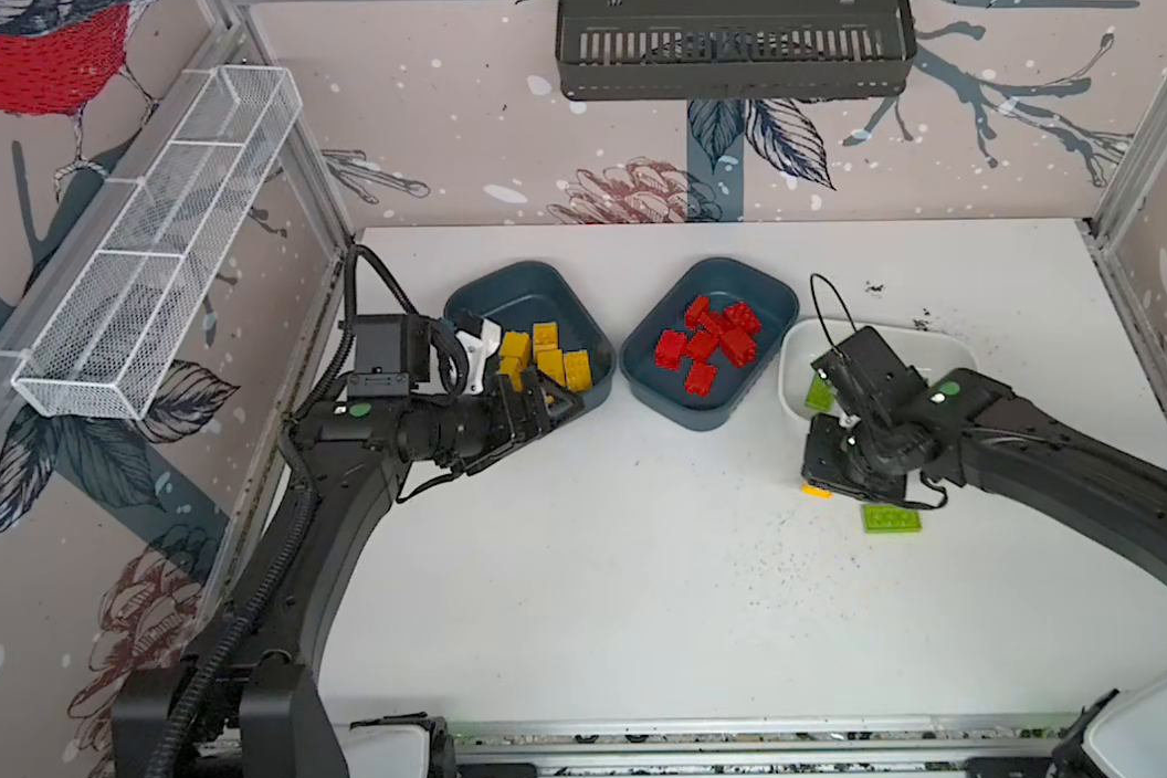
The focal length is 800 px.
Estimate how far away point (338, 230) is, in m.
1.26
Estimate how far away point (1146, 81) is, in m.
1.09
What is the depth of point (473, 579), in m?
0.89
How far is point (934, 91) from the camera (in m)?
1.11
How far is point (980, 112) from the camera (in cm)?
115.3
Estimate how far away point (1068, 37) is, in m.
1.06
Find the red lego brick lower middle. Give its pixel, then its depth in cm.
(737, 315), 111.2 cm
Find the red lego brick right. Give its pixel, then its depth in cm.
(738, 342), 107.8 cm
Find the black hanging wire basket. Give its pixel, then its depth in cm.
(616, 40), 97.4 cm
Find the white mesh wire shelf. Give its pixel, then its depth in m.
(158, 237), 0.810 m
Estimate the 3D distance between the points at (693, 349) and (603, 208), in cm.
31.7
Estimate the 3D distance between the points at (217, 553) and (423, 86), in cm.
64.8
